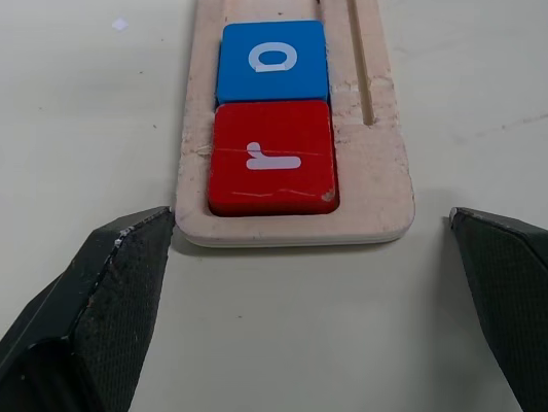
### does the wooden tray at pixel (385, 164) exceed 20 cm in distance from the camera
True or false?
false

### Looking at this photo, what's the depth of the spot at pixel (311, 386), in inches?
3.3 in

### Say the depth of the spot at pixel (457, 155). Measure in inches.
4.1 in

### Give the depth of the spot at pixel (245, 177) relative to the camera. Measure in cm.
9.5 cm

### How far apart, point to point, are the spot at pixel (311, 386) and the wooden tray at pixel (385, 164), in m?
0.054 m

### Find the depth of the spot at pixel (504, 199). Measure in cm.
9.8 cm

